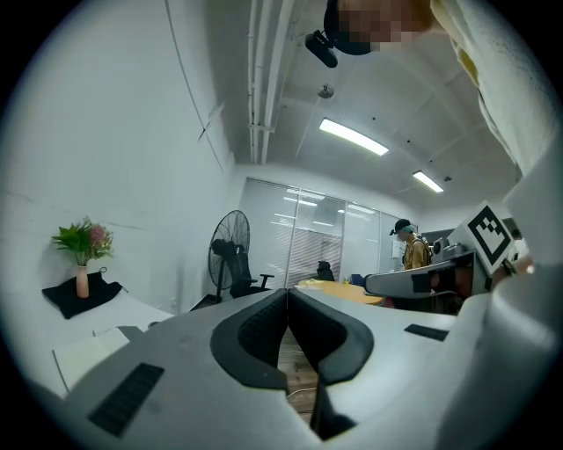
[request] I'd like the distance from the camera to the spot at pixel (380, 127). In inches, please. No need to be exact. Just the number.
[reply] 71
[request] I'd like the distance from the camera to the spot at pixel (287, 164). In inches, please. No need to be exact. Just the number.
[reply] 102
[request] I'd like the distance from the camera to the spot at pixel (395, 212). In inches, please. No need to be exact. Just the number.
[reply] 118
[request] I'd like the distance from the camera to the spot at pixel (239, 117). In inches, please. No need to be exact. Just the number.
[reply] 73
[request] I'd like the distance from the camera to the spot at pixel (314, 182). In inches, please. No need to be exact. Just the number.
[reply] 104
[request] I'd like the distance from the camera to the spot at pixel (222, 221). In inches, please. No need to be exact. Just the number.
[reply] 47
